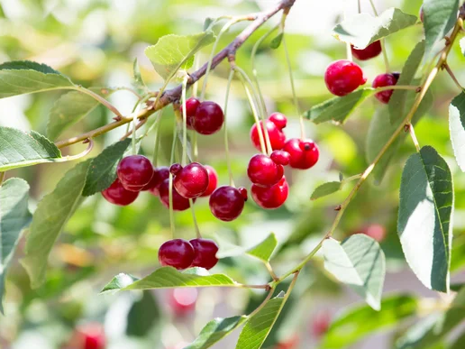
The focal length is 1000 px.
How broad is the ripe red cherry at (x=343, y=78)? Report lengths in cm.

1.8 centimeters

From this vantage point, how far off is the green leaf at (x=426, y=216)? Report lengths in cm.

40.3 centimeters

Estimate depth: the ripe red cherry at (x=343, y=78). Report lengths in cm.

47.5 centimeters

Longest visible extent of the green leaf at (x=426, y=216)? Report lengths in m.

0.058 meters

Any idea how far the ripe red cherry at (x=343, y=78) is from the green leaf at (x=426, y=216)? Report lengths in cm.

9.8 centimeters

